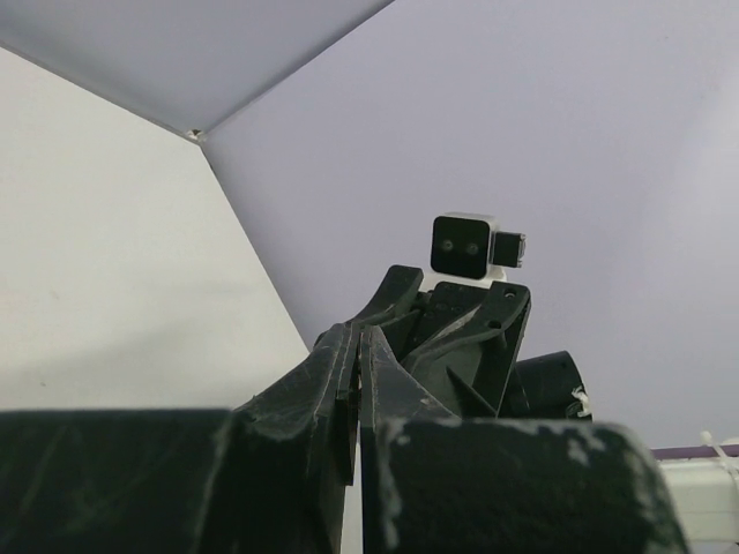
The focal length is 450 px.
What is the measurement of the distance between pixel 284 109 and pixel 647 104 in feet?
1.74

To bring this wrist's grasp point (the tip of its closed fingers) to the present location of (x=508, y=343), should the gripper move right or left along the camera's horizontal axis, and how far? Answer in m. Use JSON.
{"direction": "right", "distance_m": 0.078}

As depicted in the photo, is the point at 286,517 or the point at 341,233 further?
the point at 341,233

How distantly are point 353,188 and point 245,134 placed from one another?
215 millimetres

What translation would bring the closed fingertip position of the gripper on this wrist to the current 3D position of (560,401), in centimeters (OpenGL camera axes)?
(12.5, -6.1, -14.2)

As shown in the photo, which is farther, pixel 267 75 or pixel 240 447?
pixel 267 75

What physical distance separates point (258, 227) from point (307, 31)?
1.010ft

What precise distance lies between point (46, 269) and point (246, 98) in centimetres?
51.3

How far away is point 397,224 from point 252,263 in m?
0.22

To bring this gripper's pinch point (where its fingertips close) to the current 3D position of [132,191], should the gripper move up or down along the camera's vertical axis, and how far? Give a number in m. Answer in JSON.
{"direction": "up", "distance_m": 0.111}

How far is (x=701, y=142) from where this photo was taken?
0.58m

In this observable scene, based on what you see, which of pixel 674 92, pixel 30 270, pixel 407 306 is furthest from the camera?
pixel 674 92

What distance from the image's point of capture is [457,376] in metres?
0.21

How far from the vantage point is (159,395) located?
0.35 m

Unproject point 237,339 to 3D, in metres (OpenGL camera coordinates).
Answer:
(-0.151, -0.064, -0.496)

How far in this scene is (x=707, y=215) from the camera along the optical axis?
0.58m

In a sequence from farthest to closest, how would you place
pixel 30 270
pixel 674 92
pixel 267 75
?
pixel 267 75 → pixel 674 92 → pixel 30 270

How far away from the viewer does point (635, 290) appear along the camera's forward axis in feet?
1.98

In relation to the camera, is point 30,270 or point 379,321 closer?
point 379,321

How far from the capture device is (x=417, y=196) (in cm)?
67.8

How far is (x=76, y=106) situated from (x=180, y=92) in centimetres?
21.3

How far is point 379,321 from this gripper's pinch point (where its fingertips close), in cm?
8.6

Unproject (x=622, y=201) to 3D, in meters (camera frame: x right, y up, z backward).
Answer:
(0.335, 0.108, -0.605)

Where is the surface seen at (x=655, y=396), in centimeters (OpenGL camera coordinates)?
(37.6, -15.4, -59.8)

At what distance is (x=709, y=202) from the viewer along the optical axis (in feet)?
1.89

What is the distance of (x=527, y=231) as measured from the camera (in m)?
0.64

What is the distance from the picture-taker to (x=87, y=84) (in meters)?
0.54
